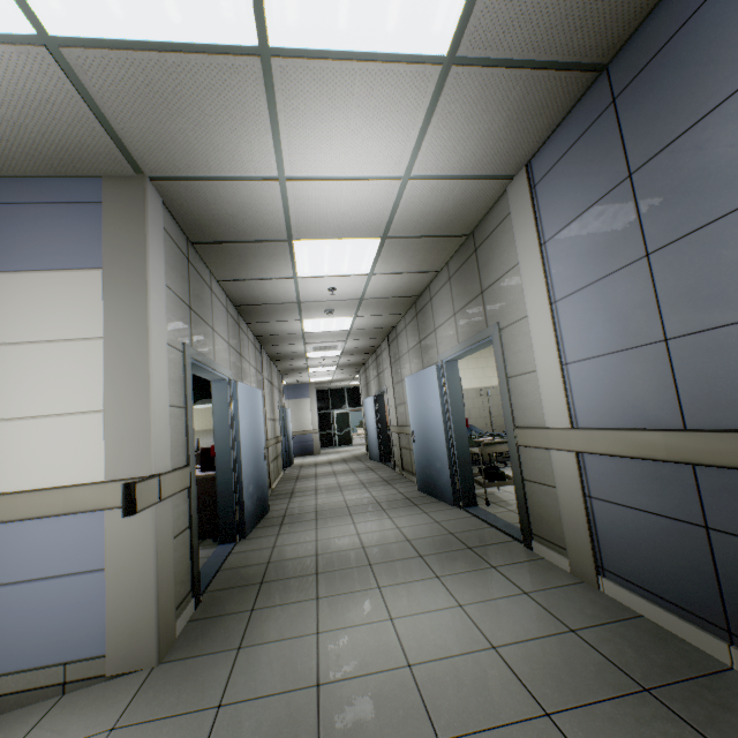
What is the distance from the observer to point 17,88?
1962 millimetres

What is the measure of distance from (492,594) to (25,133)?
4.33 meters

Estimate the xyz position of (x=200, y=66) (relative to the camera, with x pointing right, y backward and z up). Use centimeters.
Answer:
(-89, -195, 160)

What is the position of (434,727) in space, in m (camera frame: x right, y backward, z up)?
(0.29, -1.62, -1.57)

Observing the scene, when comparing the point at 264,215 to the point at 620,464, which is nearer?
the point at 620,464

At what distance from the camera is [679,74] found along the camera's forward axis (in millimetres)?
1816

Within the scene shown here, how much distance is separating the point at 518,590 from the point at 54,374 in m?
3.58

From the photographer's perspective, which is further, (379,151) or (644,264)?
(379,151)

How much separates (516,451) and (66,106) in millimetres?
4148

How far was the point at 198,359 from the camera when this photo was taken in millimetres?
3602

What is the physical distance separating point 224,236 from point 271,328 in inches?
140

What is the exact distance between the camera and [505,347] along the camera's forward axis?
3.64 meters

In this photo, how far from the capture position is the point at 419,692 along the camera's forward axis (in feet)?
6.01

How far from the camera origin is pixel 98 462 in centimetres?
242

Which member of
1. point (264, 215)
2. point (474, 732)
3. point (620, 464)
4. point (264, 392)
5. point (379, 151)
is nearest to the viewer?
point (474, 732)

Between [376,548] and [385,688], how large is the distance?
2061 mm

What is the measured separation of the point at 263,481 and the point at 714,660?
5.31 meters

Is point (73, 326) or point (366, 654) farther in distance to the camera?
point (73, 326)

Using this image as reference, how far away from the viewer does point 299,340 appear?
844cm

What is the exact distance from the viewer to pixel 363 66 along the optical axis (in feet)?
6.70

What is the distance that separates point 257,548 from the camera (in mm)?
4340

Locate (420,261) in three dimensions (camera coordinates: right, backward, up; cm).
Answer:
(66, -473, 138)

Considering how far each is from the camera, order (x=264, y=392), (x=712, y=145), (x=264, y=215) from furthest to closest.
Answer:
1. (x=264, y=392)
2. (x=264, y=215)
3. (x=712, y=145)
